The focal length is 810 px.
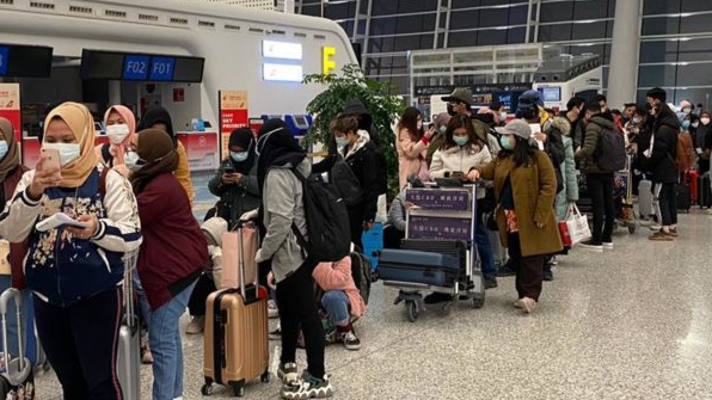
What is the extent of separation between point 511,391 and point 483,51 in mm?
17288

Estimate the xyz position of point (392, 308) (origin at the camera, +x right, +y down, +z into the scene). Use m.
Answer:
(0.29, 0.85, 6.38)

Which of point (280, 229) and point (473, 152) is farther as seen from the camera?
point (473, 152)

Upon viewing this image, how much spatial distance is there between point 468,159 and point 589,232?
2.00 meters

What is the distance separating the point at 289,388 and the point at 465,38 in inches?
1052

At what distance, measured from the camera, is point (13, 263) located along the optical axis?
11.7 feet

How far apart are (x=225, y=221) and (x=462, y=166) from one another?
8.09 ft

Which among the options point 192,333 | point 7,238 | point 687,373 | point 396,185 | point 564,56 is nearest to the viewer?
point 7,238

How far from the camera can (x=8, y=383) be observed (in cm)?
302

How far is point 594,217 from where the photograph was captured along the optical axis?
30.4 feet

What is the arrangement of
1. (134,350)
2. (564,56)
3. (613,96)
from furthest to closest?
(613,96)
(564,56)
(134,350)

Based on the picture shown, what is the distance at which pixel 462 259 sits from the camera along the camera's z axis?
6.09 meters

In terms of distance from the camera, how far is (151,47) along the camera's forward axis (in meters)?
11.7

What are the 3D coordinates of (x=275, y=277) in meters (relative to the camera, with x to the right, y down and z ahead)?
(-0.41, 0.40, 4.14)

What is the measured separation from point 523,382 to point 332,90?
436 cm

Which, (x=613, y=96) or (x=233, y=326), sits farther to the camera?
(x=613, y=96)

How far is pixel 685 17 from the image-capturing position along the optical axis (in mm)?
27038

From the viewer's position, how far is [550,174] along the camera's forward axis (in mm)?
5995

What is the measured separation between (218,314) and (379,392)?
96cm

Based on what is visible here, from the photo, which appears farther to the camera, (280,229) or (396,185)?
(396,185)

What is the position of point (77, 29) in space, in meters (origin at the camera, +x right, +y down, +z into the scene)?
(-3.64, -2.23, 10.44)

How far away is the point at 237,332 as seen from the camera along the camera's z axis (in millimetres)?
4250

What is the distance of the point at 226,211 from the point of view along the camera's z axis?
5.26 m
